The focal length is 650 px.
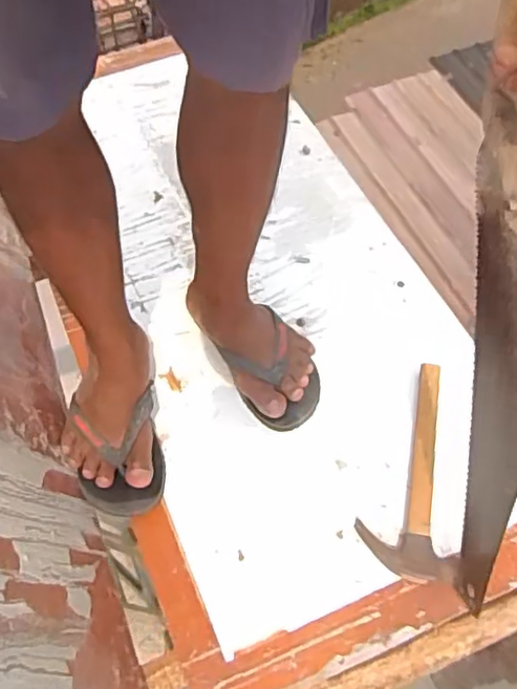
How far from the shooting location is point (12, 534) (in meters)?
0.58

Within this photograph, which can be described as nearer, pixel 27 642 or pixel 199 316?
pixel 27 642

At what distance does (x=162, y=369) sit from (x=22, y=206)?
0.977ft

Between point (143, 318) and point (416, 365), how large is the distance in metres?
0.36

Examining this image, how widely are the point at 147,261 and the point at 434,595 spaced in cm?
56.7

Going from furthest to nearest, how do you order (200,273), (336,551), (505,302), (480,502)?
(200,273) > (336,551) > (480,502) > (505,302)

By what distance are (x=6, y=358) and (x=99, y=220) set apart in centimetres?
22.2

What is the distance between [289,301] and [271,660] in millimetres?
444

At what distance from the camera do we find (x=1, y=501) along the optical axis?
0.59m

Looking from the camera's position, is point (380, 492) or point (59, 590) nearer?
point (59, 590)

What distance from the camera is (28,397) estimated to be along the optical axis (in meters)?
0.73

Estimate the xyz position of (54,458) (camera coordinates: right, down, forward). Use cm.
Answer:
(-22.9, 12.9, 72.2)

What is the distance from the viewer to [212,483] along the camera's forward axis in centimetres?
74.2

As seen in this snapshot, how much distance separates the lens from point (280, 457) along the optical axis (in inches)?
30.02

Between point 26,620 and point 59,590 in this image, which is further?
point 59,590

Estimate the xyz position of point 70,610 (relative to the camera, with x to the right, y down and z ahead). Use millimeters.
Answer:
(-175, 249, 597)

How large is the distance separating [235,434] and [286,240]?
310 millimetres

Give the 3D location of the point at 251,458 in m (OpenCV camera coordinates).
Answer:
(-0.009, 0.135, 0.760)

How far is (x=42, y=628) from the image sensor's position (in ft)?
1.81

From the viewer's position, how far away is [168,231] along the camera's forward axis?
948 mm

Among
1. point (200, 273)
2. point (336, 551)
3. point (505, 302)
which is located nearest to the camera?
point (505, 302)

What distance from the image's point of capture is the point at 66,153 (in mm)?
582

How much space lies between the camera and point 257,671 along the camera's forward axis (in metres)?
0.64
